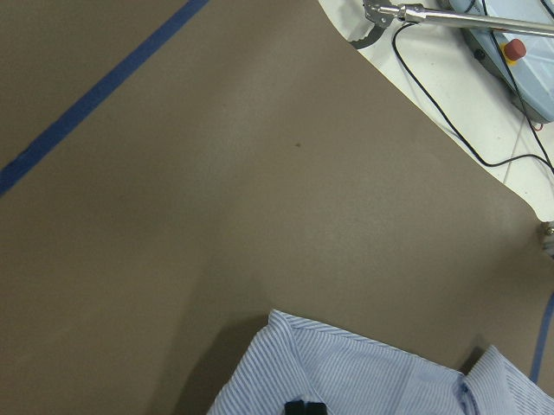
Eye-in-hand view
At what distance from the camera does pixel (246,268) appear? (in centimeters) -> 25.7 cm
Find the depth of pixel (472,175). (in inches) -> 14.6 in
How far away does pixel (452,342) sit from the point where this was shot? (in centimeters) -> 31.3 cm
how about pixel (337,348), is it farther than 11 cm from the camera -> Yep
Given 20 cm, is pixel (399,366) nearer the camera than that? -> Nope
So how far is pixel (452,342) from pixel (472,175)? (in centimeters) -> 15.3 cm
